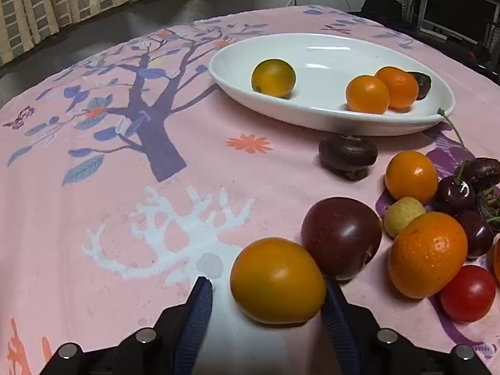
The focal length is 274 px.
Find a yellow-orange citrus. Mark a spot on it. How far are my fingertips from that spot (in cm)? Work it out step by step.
Where the fingertips would meet: pixel (265, 288), depth ≈ 13.1 cm
Yellow-orange citrus: pixel (277, 300), depth ≈ 10.0 cm
Ahead = object depth − fingertip depth = 10.0 − 13.1 = -3.1 cm
Right of the fingertips ≈ 0.5 cm
Down from the fingertips ≈ -0.3 cm
Total distance = √(ahead² + right² + down²) = √((-3.1)² + 0.5² + (-0.3)²) = 3.2 cm
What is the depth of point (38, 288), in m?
0.122
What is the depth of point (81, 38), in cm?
65.2
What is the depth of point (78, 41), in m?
0.653
